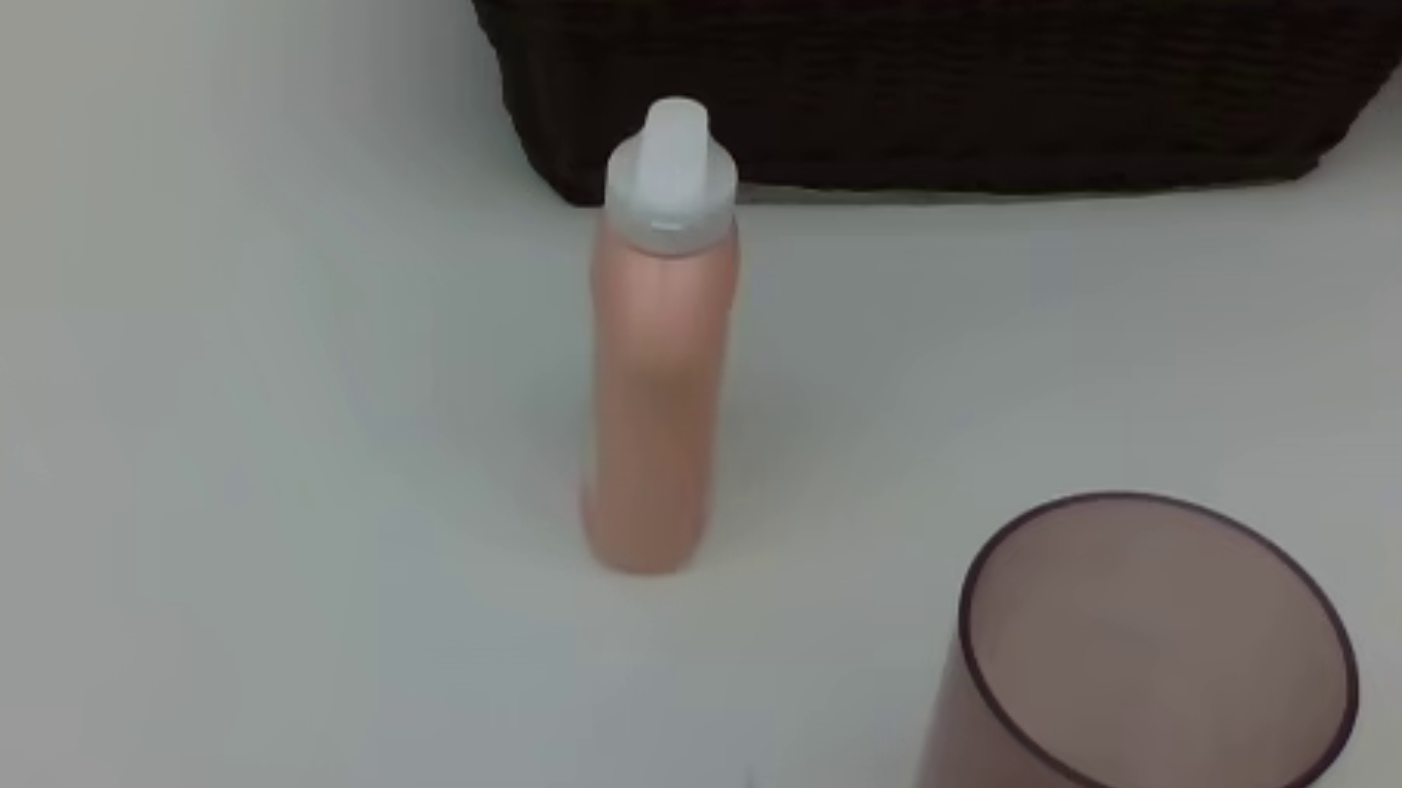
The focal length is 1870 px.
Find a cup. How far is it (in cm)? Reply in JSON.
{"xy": [1127, 749], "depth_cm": 40.1}
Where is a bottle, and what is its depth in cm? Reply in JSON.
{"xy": [662, 355], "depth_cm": 41.3}
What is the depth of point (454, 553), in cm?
47.4
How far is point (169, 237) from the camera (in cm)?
54.1
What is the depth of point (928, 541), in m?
0.482
